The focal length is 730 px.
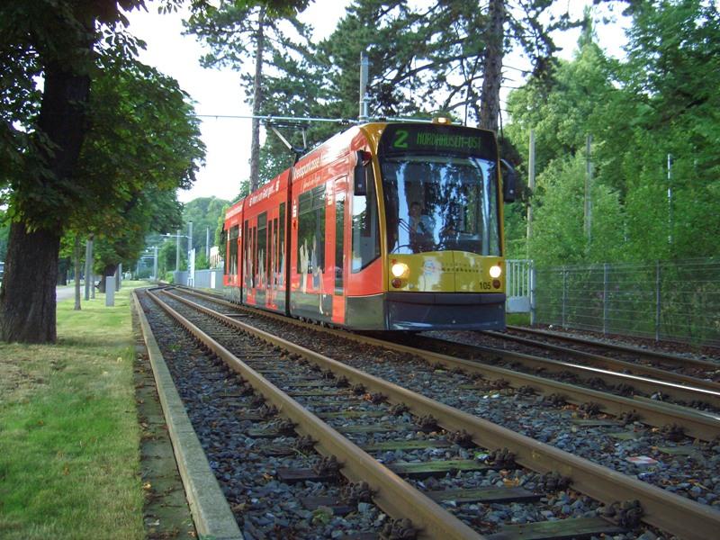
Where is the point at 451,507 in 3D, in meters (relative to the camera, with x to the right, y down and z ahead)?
(0.51, 1.32, 4.06)

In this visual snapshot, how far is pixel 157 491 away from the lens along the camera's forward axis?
14.1ft

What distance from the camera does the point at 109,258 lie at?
4803 centimetres

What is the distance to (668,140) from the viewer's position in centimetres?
1589

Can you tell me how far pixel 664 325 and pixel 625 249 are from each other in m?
2.23

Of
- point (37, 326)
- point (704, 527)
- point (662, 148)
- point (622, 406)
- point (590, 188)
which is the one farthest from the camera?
point (590, 188)

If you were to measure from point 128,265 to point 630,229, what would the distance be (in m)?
53.9

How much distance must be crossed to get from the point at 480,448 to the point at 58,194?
8241 mm

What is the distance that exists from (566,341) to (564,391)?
22.0ft

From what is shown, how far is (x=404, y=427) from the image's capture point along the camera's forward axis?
6156 mm

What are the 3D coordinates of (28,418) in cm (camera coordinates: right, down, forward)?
(-287, 128, 634)

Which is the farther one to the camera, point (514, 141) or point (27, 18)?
point (514, 141)

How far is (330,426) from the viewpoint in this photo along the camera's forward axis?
6.15m

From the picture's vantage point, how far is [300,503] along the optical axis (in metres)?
4.22

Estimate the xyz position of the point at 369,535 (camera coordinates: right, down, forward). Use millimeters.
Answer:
(48, 1336, 3688)

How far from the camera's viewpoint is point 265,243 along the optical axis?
18641mm

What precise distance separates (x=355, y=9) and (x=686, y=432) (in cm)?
2189

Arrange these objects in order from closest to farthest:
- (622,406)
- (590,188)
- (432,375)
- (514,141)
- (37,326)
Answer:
(622,406)
(432,375)
(37,326)
(590,188)
(514,141)

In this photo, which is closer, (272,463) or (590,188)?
(272,463)

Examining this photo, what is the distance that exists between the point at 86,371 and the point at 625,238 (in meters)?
12.1

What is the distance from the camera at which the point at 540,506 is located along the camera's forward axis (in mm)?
4129

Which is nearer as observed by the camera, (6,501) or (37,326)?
(6,501)

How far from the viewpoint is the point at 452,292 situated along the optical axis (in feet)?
34.8
